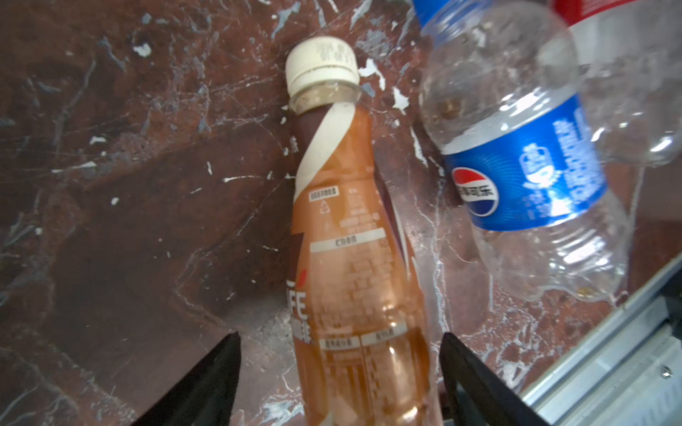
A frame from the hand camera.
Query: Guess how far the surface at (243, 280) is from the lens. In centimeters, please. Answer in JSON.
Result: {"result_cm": 12.6}
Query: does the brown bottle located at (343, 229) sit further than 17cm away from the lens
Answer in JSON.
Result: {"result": false}
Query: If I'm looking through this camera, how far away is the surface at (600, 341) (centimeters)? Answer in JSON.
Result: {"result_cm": 19.7}
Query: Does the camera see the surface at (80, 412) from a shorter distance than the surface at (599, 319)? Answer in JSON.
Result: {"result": true}
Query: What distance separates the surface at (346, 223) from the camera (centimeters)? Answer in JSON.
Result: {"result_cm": 8.7}
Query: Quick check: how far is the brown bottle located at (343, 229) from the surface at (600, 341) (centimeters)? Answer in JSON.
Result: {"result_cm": 25.8}
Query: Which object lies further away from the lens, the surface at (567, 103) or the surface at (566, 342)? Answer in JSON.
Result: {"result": "surface at (566, 342)"}
